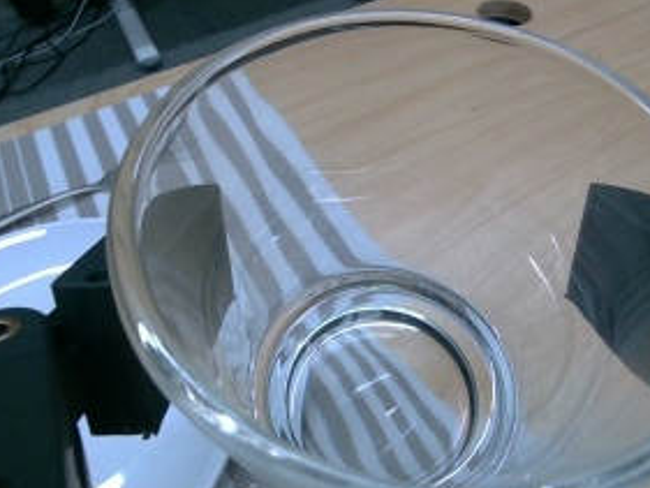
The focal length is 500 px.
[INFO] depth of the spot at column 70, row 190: 32.5 centimetres
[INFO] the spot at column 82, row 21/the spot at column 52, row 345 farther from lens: the spot at column 82, row 21
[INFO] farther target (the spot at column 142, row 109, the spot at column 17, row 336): the spot at column 142, row 109
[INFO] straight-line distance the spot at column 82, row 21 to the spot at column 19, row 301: 188.9 centimetres
